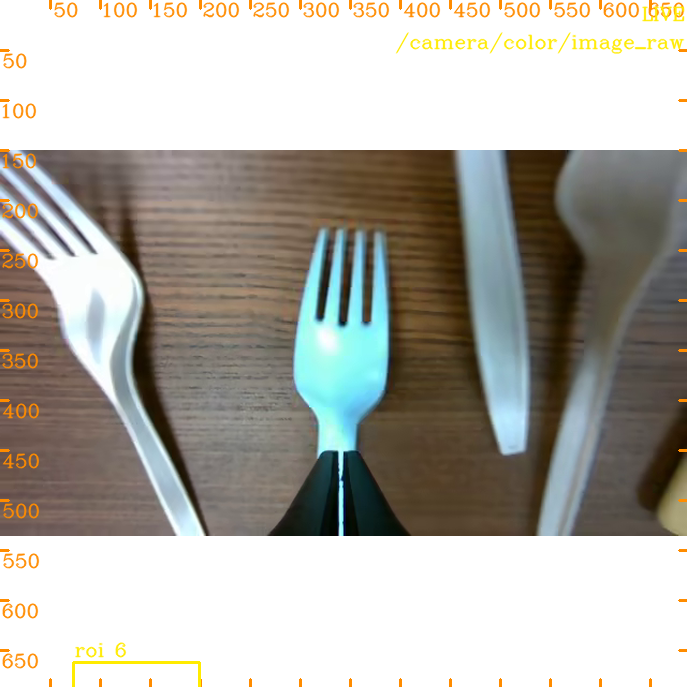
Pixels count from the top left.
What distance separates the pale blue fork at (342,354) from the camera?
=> About 94 millimetres
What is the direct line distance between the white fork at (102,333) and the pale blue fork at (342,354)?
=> About 69 millimetres
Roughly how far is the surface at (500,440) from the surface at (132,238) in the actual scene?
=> About 124 millimetres
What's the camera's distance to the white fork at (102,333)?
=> About 98 millimetres
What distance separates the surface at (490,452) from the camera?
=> About 115 millimetres
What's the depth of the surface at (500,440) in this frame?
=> About 110 millimetres
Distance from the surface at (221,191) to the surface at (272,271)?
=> About 24 millimetres
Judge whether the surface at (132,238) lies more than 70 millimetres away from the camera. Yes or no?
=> Yes
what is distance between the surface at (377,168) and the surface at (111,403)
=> About 111 millimetres
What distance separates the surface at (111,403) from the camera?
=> About 115 millimetres
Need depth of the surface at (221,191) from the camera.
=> About 89 millimetres
